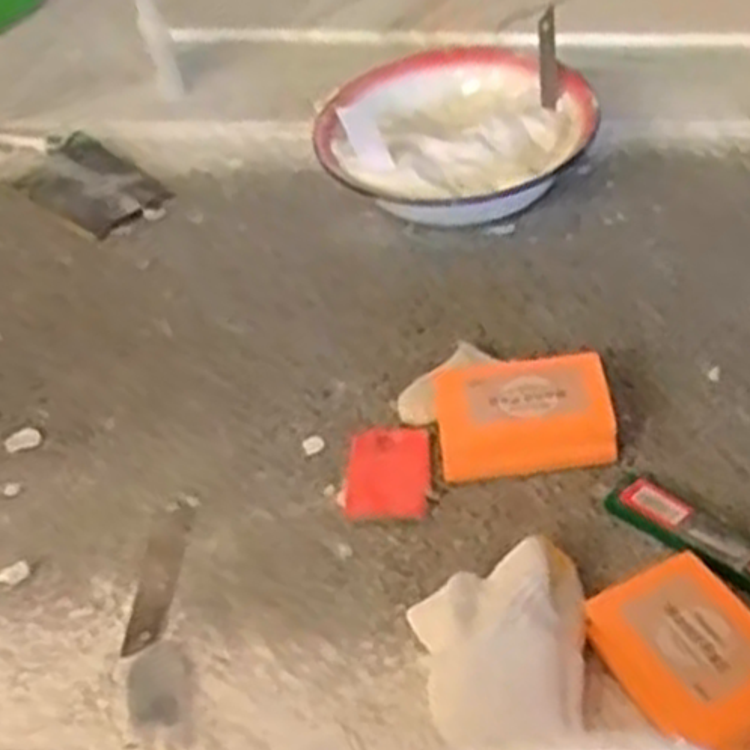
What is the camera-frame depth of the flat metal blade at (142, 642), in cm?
60.7
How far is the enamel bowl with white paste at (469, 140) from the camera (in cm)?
82.1
